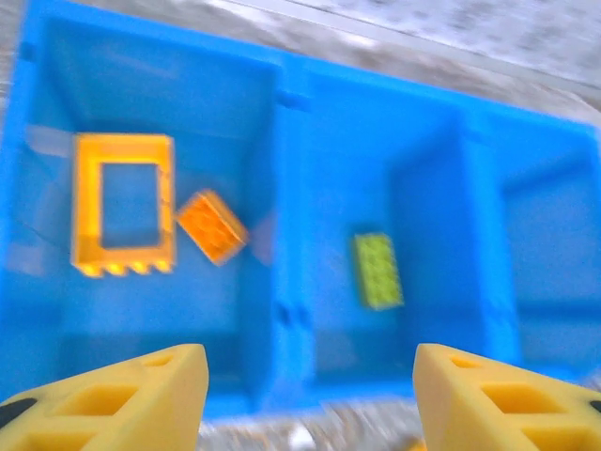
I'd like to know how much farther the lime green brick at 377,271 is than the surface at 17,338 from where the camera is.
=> 150 millimeters
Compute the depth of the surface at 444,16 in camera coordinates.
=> 439 millimeters
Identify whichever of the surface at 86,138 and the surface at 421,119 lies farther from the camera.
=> The surface at 421,119
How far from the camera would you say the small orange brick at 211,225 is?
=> 287 millimeters
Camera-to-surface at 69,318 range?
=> 261 millimeters
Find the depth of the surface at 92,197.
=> 277 millimeters
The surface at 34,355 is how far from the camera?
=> 209 millimeters
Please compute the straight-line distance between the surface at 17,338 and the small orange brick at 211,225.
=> 138 millimeters
